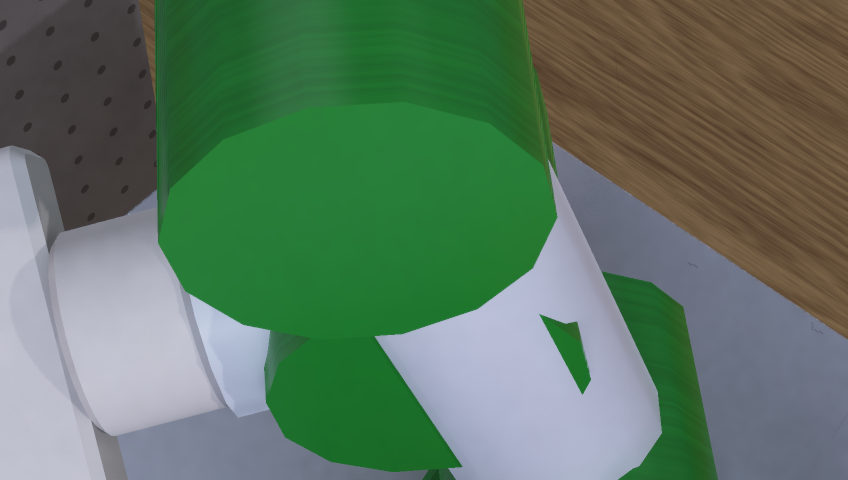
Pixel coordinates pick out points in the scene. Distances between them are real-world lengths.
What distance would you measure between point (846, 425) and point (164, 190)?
0.452m

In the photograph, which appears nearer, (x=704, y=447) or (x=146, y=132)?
(x=704, y=447)

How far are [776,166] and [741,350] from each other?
93.2 centimetres

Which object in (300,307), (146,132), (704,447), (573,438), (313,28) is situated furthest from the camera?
(146,132)

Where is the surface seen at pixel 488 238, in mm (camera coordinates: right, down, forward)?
(17, 0, 519)

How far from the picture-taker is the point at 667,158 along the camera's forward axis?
1.802m

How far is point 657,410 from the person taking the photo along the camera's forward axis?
2.299 ft

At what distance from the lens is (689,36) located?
1888 millimetres

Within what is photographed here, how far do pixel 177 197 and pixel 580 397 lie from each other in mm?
192

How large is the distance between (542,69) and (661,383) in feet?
3.835

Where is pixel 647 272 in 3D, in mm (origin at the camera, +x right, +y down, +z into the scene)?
(103, 15, 914)

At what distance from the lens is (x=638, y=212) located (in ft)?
3.064

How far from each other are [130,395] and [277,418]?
0.048m

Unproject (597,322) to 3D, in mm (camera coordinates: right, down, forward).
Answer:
(55, 26, 631)

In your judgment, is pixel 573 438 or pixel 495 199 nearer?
pixel 495 199

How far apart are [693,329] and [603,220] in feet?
0.234

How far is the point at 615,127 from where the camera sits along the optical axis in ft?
5.980

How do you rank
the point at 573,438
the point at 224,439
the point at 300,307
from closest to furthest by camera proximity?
1. the point at 300,307
2. the point at 573,438
3. the point at 224,439

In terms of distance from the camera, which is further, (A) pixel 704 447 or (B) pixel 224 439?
(B) pixel 224 439

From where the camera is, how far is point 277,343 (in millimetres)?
611

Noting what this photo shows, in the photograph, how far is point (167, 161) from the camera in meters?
0.500

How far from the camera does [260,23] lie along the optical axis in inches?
19.36

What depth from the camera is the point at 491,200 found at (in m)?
0.506
